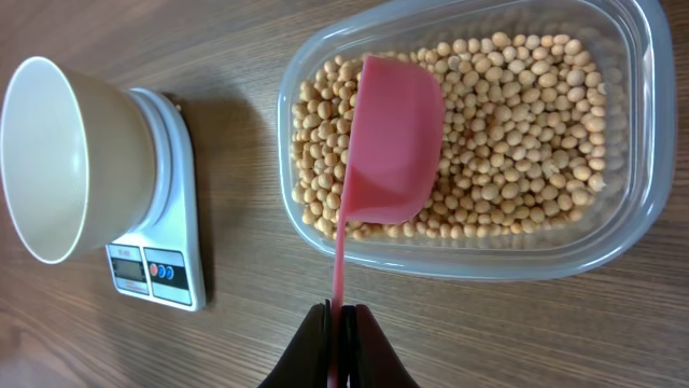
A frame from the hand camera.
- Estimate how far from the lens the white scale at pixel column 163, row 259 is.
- 34.2 centimeters.
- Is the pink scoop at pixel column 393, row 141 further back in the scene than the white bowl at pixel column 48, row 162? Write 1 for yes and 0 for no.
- 0
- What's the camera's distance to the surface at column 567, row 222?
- 15.1 centimeters.
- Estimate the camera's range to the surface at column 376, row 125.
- 12.8 centimeters.
